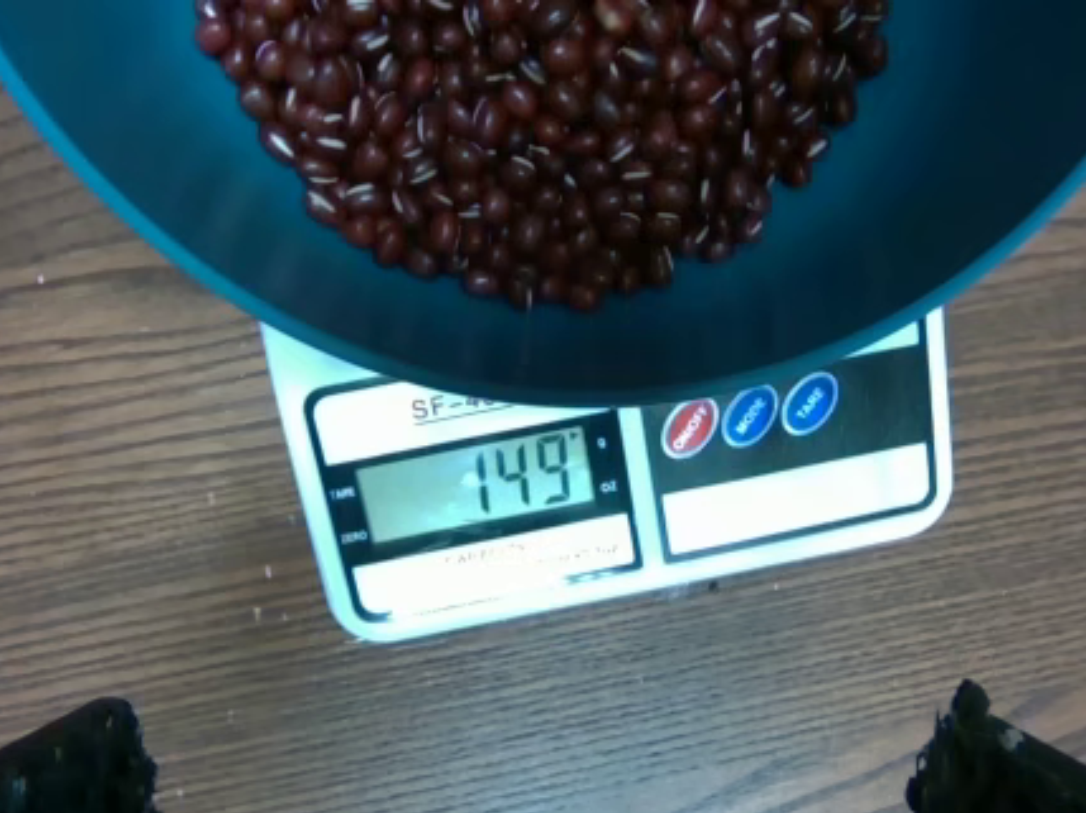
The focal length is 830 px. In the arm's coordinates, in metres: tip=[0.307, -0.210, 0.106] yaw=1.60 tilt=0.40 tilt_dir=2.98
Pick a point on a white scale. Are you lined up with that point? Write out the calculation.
White scale: pixel (803, 495)
Going straight down, the gripper lands at: (515, 573)
Gap right in the image: about 0.069 m
Gap up in the image: about 0.019 m
Image right, in the arm's axes = (cos(yaw), sin(yaw)) = (cos(1.60), sin(1.60)) = (-0.029, 1.000)
Image up, in the arm's axes = (-sin(yaw), cos(yaw)) = (-1.000, -0.029)
Move = gap right * image right + gap up * image up = 0.069 * (-0.029, 1.000) + 0.019 * (-1.000, -0.029) = (-0.021, 0.068) m
New position = tip + move = (0.307, -0.210) + (-0.021, 0.068) = (0.286, -0.142) m
Length of the move = sqrt((-0.021)^2 + 0.068^2) = 0.071 m
Lined up (within 0.02 m)? 0.071 >= 0.02, so no
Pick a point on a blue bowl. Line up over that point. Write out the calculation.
Blue bowl: pixel (246, 241)
Going straight down, the gripper lands at: (515, 573)
Gap right in the image: about -0.040 m
Gap up in the image: about 0.062 m
Image right, in the arm's axes = (cos(yaw), sin(yaw)) = (cos(1.60), sin(1.60)) = (-0.029, 1.000)
Image up, in the arm's axes = (-sin(yaw), cos(yaw)) = (-1.000, -0.029)
Move = gap right * image right + gap up * image up = -0.040 * (-0.029, 1.000) + 0.062 * (-1.000, -0.029) = (-0.061, -0.042) m
New position = tip + move = (0.307, -0.210) + (-0.061, -0.042) = (0.246, -0.252) m
Length of the move = sqrt((-0.061)^2 + (-0.042)^2) = 0.074 m
Lined up already (within 0.02 m)? 0.074 >= 0.02, so no
